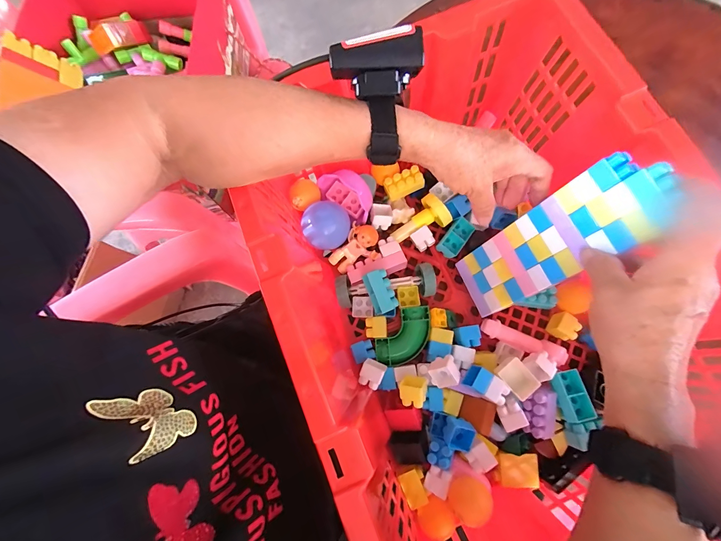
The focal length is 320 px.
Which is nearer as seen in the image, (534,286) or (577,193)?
(577,193)

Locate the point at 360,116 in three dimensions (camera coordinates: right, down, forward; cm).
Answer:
(0.0, -11.9, 24.7)

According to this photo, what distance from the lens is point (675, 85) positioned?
488mm

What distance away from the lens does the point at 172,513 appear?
190 millimetres

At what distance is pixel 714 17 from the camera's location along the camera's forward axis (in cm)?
51.0

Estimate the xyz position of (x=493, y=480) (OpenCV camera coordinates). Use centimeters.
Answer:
(13.6, 21.5, 32.7)

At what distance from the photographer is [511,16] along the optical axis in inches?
12.55

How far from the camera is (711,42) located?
0.499 meters

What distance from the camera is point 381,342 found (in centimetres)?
37.1

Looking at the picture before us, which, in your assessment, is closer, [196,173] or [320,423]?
[320,423]

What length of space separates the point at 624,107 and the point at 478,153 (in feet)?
0.422

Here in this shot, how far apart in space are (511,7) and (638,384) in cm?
34.3

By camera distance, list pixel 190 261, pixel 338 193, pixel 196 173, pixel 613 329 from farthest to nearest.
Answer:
pixel 338 193 → pixel 190 261 → pixel 196 173 → pixel 613 329

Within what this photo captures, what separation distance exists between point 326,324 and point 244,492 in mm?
175

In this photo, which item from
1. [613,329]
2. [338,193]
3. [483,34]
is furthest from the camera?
[338,193]

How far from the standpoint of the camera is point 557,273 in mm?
296

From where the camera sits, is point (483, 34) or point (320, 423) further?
point (483, 34)

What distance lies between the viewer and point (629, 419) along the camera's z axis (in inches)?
7.54

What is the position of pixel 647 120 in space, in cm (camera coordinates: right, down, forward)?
(23.2, -12.1, 25.9)

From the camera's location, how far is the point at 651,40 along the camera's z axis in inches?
20.16

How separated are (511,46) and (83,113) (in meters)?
0.392

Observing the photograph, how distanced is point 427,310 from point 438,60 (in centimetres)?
25.6

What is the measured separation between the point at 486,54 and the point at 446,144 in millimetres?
164
